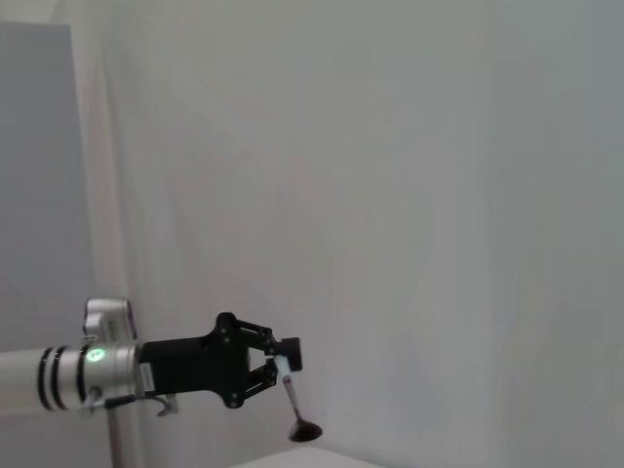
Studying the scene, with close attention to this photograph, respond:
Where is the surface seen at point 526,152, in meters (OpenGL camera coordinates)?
(0.197, 0.078, -0.562)

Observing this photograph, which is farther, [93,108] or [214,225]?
[93,108]

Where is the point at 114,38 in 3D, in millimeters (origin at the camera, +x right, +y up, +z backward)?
(-501, 484, -1464)

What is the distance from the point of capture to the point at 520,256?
1.902 feet

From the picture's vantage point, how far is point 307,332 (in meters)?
0.90

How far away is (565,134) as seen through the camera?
530 mm

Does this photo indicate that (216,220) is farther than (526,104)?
Yes

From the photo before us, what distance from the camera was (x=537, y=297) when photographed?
0.57 m

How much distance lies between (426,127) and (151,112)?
835 millimetres

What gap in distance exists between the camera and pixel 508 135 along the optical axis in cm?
57.8

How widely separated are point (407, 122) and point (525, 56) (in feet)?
0.53

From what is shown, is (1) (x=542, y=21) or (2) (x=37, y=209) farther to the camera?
(2) (x=37, y=209)

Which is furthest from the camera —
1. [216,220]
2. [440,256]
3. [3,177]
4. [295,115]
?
[3,177]

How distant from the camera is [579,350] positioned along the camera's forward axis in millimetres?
540

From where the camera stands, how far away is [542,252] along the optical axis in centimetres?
56.0

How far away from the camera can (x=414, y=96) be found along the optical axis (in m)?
0.67

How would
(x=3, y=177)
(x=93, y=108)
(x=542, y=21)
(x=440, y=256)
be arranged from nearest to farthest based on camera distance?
1. (x=542, y=21)
2. (x=440, y=256)
3. (x=3, y=177)
4. (x=93, y=108)

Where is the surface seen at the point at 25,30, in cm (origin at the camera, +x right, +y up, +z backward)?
(-68.5, 48.0, -139.5)

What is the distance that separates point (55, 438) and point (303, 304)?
93.7 cm

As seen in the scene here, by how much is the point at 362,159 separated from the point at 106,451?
1.20 m

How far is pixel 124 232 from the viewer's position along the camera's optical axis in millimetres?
1550

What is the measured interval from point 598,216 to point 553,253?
5.5 centimetres

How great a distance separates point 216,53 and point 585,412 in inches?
32.13
